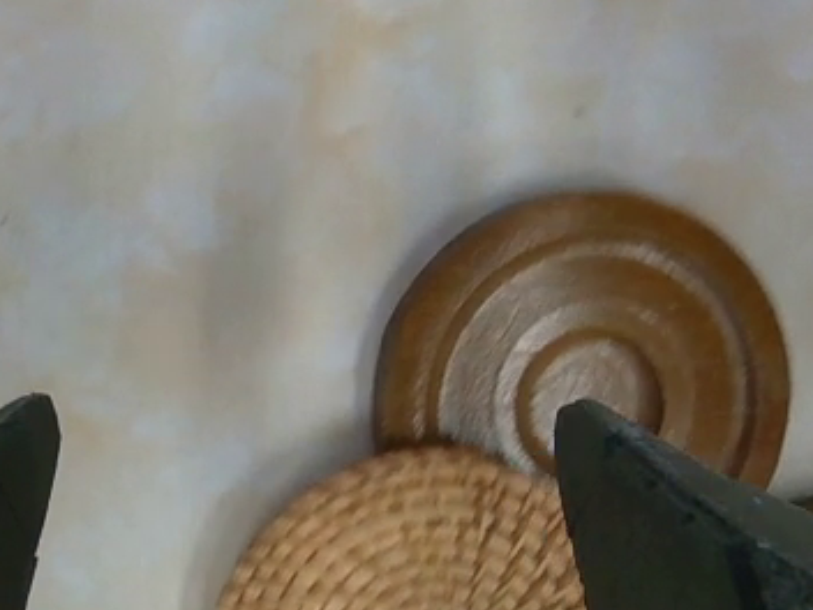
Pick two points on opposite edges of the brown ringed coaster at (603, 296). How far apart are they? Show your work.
Actual span ≈ 10.4 cm
Edge pixels: (393, 320), (783, 344)
Span in the image = √((783 - 393)² + (344 - 320)²) = 391 px
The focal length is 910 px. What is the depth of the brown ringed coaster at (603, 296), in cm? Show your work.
Depth = focal length × actual span / span in the image = 910 × 10.4 / 391 = 24.2 cm
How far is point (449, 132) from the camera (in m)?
0.228
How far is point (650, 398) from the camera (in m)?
0.235
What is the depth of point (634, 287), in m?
0.229
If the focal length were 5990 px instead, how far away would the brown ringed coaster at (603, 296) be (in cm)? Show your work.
Depth = focal length × actual span / span in the image = 5990 × 10.4 / 391 = 159.3 cm
